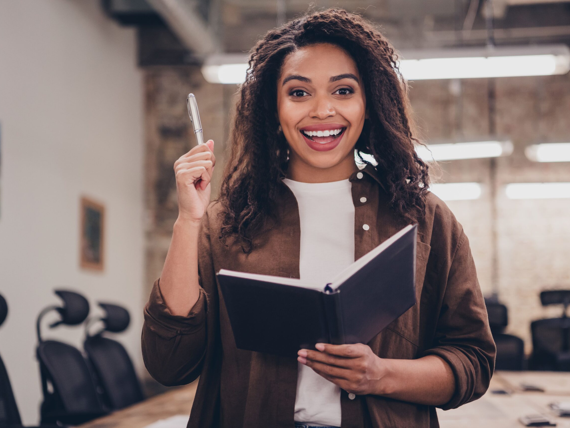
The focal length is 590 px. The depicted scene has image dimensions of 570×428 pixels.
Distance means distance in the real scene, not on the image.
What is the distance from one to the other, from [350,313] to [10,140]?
403 cm

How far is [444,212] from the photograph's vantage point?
123 centimetres

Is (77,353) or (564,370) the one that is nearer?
(77,353)

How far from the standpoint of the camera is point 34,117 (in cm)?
469

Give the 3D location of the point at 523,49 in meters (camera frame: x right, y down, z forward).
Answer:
(1.64, -1.13, 4.05)

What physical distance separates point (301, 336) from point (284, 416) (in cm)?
18

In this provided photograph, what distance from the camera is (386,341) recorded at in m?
1.14

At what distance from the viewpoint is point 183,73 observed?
7.50 metres

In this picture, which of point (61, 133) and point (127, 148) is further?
point (127, 148)

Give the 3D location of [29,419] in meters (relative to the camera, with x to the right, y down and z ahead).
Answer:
(-1.97, 1.58, 4.58)

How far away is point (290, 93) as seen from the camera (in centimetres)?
125

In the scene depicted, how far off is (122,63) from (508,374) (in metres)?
5.17

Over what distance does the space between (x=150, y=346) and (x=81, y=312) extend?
78.9 inches

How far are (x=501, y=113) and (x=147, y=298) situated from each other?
16.6 ft

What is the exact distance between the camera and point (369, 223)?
1.20 m

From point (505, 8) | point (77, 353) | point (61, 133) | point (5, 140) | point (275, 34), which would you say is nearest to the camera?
point (275, 34)

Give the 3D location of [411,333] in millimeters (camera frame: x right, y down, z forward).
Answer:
(248, 234, 1161)

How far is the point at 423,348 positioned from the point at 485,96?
682cm

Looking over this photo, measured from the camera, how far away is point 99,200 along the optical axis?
5948 mm

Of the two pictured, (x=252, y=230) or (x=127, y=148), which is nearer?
(x=252, y=230)

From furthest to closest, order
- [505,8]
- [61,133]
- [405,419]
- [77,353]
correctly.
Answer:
[505,8]
[61,133]
[77,353]
[405,419]

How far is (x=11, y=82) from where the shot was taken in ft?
14.3

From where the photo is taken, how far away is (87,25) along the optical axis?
579cm
